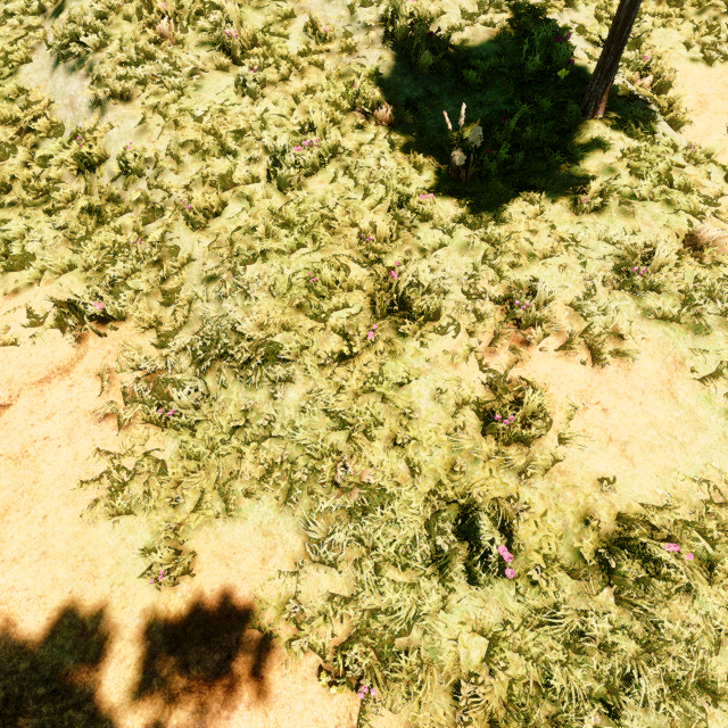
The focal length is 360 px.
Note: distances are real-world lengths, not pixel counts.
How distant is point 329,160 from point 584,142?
3.04 meters

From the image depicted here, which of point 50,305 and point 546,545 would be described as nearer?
point 546,545

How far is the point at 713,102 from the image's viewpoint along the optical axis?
5750 millimetres

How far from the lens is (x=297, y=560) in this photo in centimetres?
303

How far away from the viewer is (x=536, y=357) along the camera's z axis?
3434 millimetres

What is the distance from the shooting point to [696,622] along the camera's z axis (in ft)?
8.47

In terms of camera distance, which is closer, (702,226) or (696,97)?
(702,226)

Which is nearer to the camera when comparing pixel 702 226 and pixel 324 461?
pixel 324 461

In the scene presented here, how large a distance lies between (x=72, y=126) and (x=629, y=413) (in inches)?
296

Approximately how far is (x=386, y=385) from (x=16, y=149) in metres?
6.13

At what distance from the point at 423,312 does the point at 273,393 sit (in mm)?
1662

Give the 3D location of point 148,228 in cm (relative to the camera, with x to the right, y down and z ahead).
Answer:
(-257, -162, 434)

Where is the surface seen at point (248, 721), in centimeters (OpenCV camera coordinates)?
(-85, 263, 267)

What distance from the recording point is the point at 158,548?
9.48 feet

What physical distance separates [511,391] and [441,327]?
0.89 meters

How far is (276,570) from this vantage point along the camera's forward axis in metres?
3.03

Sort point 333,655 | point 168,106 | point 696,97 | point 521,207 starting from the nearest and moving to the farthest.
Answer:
point 333,655 < point 521,207 < point 168,106 < point 696,97

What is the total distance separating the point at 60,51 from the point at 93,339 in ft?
14.9

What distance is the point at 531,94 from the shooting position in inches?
185

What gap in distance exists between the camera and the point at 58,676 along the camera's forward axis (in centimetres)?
274

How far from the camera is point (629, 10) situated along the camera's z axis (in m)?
3.61

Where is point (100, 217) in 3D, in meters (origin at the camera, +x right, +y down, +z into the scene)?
(-3.20, -1.78, 4.42)

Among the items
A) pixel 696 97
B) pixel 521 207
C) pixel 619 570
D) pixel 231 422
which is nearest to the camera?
pixel 619 570
